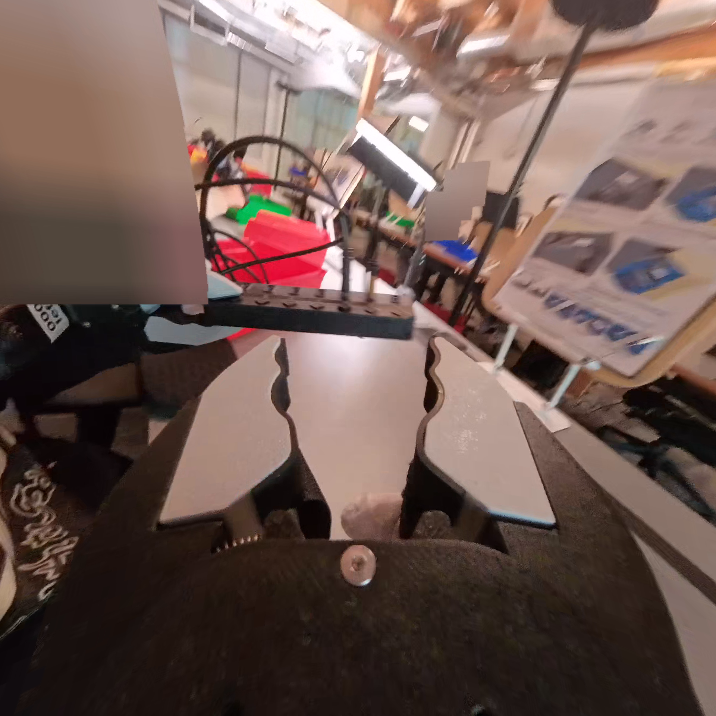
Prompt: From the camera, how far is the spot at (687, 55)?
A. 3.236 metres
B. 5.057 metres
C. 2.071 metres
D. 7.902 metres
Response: A

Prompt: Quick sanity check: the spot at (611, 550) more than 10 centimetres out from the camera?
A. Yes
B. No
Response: B

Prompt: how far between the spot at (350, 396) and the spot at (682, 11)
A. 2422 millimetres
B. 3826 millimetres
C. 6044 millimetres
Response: B

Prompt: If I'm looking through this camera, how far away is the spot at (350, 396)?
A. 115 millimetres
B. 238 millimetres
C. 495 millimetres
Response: C

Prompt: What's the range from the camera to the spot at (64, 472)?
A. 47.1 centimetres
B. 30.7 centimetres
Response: B

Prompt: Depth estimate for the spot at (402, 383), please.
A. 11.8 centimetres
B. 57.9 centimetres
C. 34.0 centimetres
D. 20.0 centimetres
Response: B

